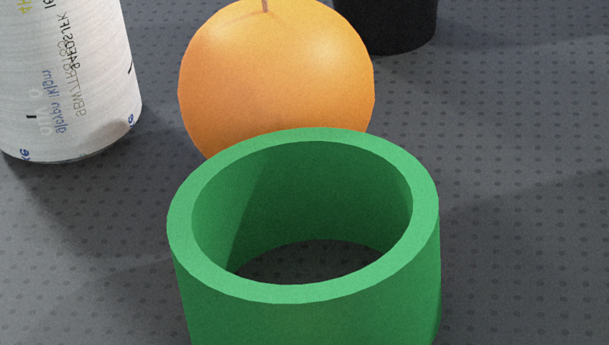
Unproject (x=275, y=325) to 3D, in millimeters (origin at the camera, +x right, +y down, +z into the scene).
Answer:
(-9, 48, 368)

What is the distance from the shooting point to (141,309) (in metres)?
0.435

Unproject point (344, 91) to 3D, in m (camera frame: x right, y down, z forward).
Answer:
(0.015, -0.031, 0.446)

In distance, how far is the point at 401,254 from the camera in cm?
37.4

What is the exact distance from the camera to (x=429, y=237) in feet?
1.243

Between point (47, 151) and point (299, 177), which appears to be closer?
point (299, 177)

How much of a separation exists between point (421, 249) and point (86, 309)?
0.451ft

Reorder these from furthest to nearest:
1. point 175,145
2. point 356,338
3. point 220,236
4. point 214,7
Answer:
1. point 214,7
2. point 175,145
3. point 220,236
4. point 356,338

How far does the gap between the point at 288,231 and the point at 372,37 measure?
0.136 meters

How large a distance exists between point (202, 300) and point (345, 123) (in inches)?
4.16

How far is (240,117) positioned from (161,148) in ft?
0.277

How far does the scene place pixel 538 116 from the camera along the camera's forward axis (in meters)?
0.506

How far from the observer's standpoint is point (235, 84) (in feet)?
1.438

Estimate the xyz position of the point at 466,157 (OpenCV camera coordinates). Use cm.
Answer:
(6.8, -0.6, 48.8)

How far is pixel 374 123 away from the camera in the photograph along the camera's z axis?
51.4 cm

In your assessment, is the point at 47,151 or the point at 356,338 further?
the point at 47,151

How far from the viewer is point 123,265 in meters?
0.455

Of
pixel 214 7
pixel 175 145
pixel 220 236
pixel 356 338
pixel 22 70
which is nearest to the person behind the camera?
pixel 356 338

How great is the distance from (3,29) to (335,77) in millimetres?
135

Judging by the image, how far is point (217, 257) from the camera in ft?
1.418

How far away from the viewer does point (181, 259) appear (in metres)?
0.382

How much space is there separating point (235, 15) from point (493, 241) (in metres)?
0.133
